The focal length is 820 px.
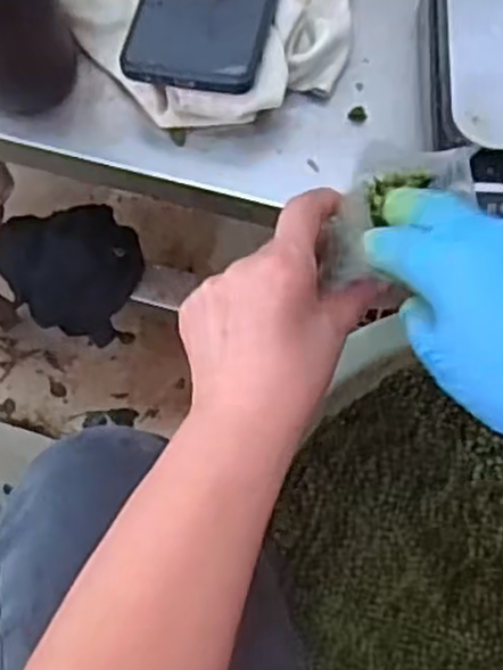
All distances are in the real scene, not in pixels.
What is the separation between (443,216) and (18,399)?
2.191 feet

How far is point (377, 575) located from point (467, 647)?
0.074 m

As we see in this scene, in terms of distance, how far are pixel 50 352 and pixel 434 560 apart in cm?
53.0

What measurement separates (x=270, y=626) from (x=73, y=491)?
123mm

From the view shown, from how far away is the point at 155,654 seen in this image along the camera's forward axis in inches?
12.00

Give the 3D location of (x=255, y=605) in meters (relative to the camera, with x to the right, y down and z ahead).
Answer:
(0.002, 0.138, 0.406)

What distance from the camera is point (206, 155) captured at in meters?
0.502

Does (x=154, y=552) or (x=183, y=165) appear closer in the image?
(x=154, y=552)

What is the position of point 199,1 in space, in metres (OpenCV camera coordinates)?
(-0.031, -0.194, 0.499)

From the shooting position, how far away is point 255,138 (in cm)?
50.5

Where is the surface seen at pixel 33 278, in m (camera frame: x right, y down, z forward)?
(-0.192, -0.048, 0.723)

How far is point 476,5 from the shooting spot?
46.4 cm

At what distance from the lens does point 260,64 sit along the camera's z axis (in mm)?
478

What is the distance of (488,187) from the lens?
0.441 meters

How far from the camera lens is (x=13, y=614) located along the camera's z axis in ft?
1.227

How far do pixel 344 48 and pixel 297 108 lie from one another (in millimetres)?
44

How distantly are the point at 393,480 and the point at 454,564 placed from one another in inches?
2.72

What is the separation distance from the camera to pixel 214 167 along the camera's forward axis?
49.8cm

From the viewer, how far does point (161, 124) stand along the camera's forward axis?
19.57 inches
